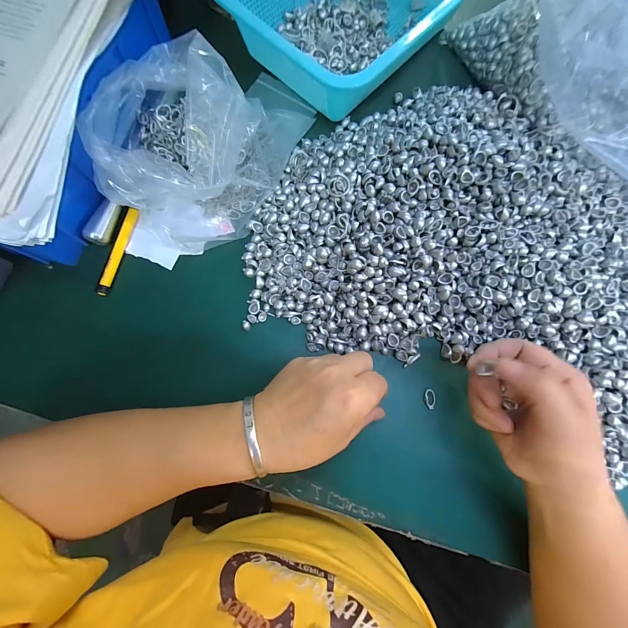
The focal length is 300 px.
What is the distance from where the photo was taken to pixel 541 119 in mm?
305

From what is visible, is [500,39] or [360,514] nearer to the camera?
[360,514]

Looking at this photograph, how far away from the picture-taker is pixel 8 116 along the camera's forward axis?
0.651 feet

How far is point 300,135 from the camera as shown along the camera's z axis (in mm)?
322

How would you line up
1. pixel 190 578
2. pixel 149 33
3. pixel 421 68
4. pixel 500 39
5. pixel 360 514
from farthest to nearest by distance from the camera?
pixel 421 68, pixel 500 39, pixel 149 33, pixel 360 514, pixel 190 578

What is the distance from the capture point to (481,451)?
0.266 meters

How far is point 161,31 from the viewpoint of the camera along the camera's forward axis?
0.989ft

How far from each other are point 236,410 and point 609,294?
336 mm

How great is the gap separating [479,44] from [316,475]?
48.2 centimetres

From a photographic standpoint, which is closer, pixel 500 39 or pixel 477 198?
pixel 477 198

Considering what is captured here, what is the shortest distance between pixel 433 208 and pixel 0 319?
1.376 feet

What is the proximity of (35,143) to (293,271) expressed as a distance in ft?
0.663

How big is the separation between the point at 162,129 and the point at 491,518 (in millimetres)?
458

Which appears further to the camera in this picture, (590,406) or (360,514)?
(360,514)

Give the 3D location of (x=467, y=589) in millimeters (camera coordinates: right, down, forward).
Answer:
(181, 324, 353)

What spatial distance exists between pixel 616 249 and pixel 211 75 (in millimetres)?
382

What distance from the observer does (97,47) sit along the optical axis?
22.0 cm

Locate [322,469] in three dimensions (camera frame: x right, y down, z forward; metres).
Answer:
(0.008, 0.137, 0.264)

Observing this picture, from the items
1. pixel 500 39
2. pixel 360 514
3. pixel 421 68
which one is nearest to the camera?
pixel 360 514

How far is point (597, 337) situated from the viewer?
268 mm

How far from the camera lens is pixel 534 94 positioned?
0.304 meters

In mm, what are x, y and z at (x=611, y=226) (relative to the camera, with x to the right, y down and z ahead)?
(274, -81, 276)

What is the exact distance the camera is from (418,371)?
0.282m
